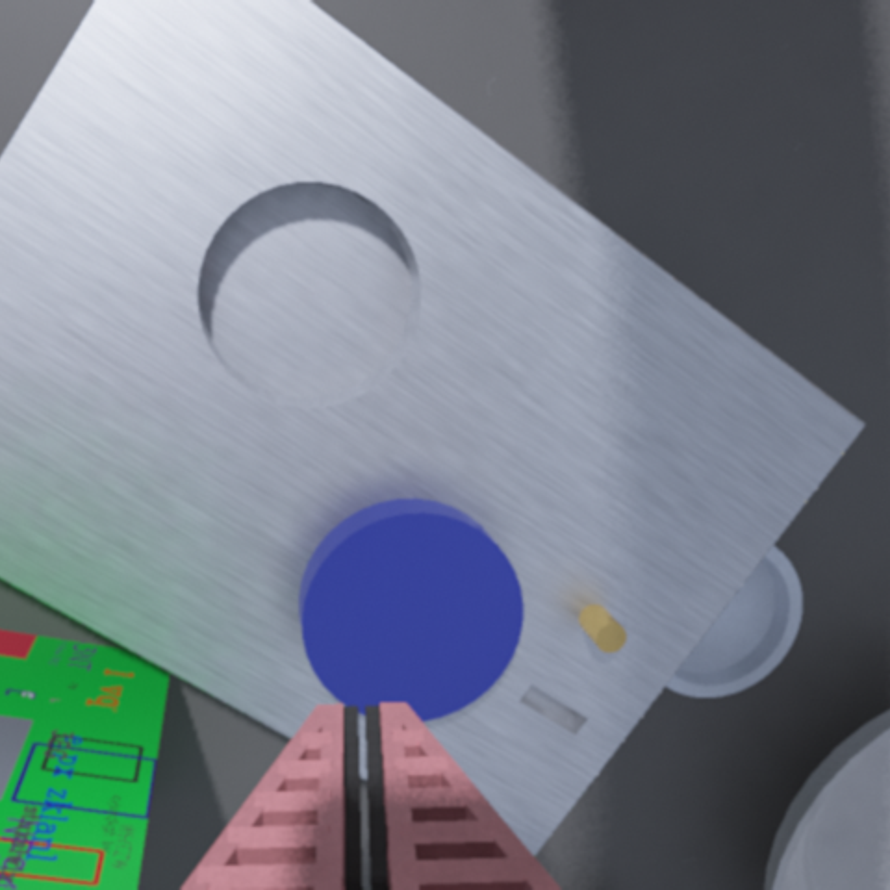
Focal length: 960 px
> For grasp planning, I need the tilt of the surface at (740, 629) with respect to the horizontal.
0 degrees.
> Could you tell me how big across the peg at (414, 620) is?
5.3 cm.
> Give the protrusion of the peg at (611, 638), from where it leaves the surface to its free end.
1.2 cm.
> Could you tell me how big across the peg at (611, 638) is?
0.8 cm.
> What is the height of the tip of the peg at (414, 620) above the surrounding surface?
1.2 cm.
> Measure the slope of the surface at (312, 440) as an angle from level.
0 degrees.
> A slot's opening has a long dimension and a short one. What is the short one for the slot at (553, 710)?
0.6 cm.
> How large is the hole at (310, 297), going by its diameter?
5.1 cm.
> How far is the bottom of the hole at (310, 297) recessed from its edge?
1.3 cm.
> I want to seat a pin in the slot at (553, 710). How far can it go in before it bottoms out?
0.7 cm.
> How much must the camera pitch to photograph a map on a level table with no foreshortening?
18 degrees.
